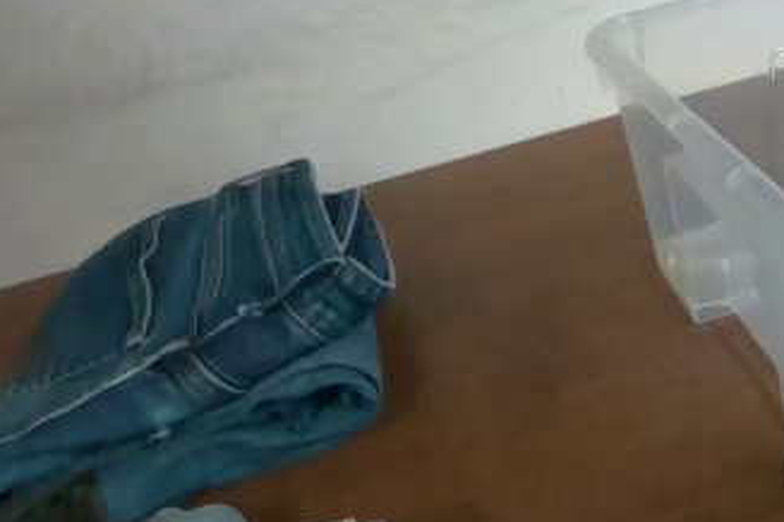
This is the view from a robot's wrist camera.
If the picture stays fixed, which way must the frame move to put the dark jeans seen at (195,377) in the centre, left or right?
left

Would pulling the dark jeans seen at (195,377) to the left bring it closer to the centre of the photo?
no

